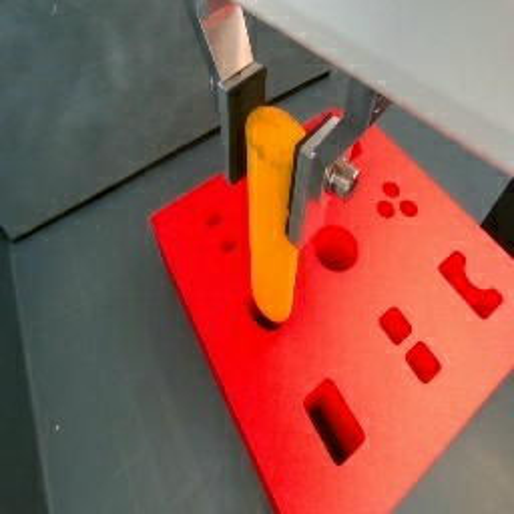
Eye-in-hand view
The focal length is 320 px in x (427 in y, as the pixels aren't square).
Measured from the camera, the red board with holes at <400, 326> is 0.230 meters away.
